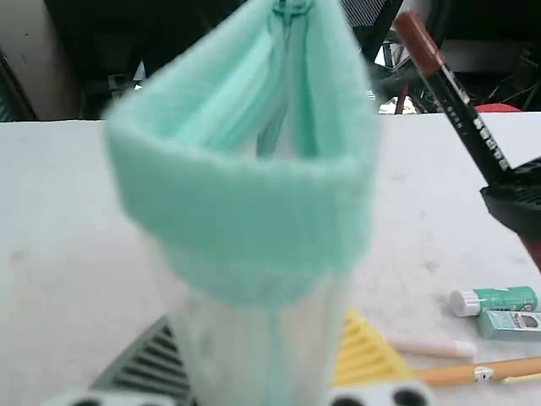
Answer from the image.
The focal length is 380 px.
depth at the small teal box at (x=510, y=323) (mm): 274
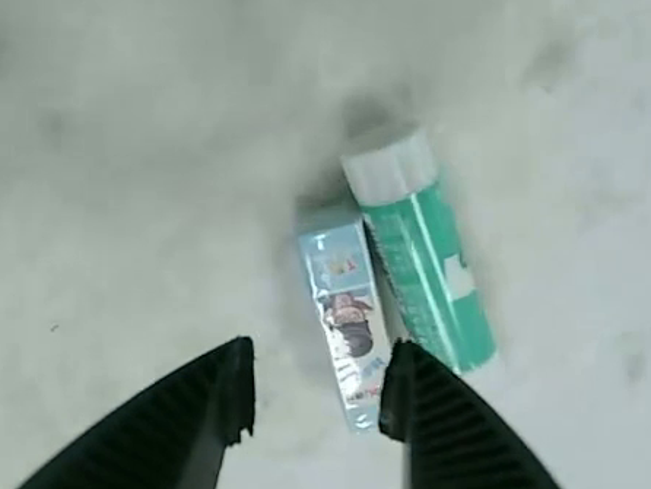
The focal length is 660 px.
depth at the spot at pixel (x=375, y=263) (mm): 168
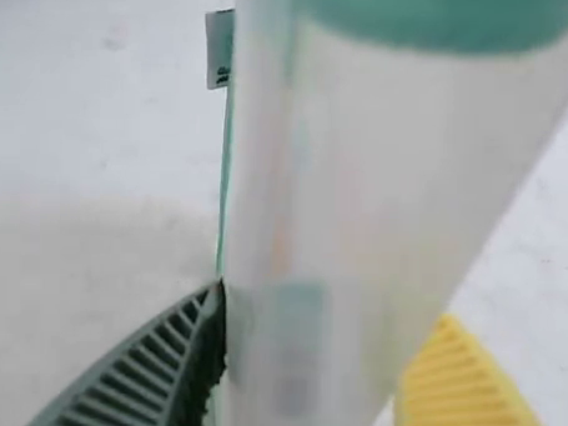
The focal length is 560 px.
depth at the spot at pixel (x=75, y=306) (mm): 251
